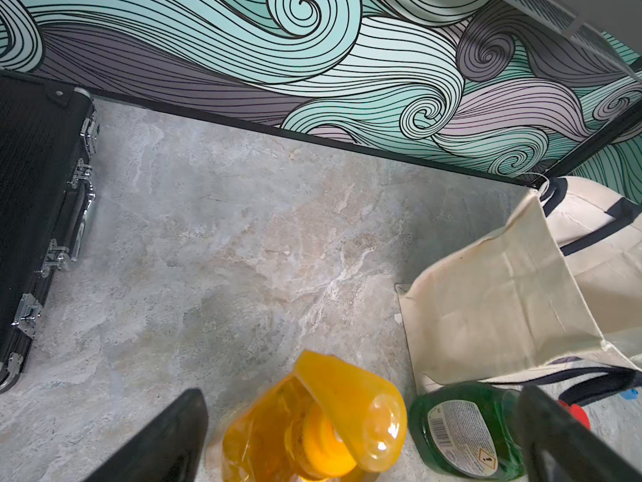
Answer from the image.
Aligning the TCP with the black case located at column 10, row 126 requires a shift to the left.
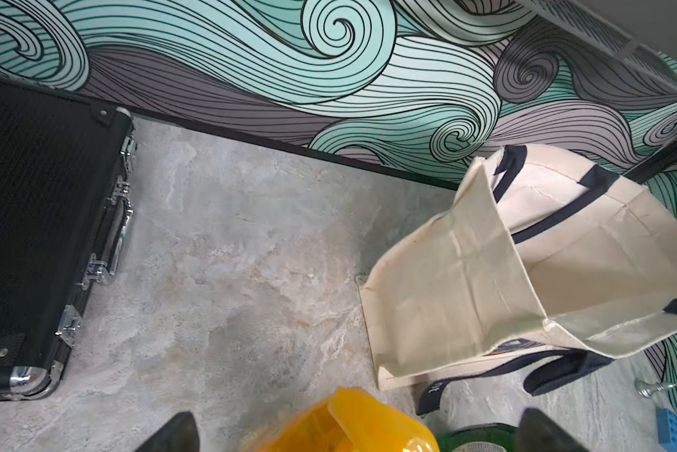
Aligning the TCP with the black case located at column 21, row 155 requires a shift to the left.
